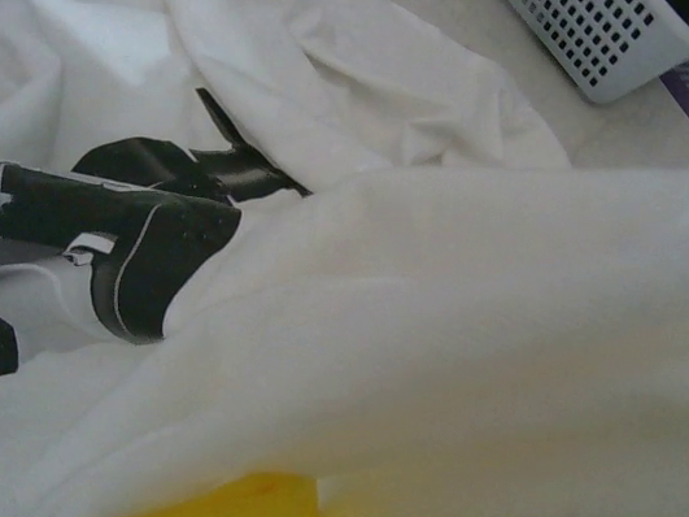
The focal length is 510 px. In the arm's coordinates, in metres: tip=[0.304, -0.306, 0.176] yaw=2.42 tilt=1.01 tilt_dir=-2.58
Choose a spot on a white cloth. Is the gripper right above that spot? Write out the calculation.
White cloth: pixel (528, 369)
Going straight down, the gripper lands at: (408, 489)
Error right in the picture ≈ 0.001 m
Error up in the picture ≈ 0.010 m
Picture right, in the arm's axes = (cos(yaw), sin(yaw)) = (cos(2.42), sin(2.42)) = (-0.751, 0.661)
Picture up, in the arm's axes = (-sin(yaw), cos(yaw)) = (-0.661, -0.751)
Move = error right × picture right + error up × picture up = 0.001 × (-0.751, 0.661) + 0.010 × (-0.661, -0.751) = (-0.007, -0.007) m
New position = tip + move = (0.304, -0.306) + (-0.007, -0.007) = (0.297, -0.313) m
Distance to move = √((-0.007)² + (-0.007)²) = 0.010 m
Lined up (within 0.02 m)? 0.010 < 0.02, so yes
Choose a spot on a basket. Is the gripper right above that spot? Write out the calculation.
Basket: pixel (614, 34)
Going straight down, the gripper lands at: (408, 489)
Error right in the picture ≈ 0.209 m
Error up in the picture ≈ 0.347 m
Picture right, in the arm's axes = (cos(yaw), sin(yaw)) = (cos(2.42), sin(2.42)) = (-0.751, 0.661)
Picture up, in the arm's axes = (-sin(yaw), cos(yaw)) = (-0.661, -0.751)
Move = error right × picture right + error up × picture up = 0.209 × (-0.751, 0.661) + 0.347 × (-0.661, -0.751) = (-0.386, -0.122) m
New position = tip + move = (0.304, -0.306) + (-0.386, -0.122) = (-0.082, -0.428) m
Distance to move = √((-0.386)² + (-0.122)²) = 0.405 m
Lined up (within 0.02 m)? 0.405 ≥ 0.02, so no
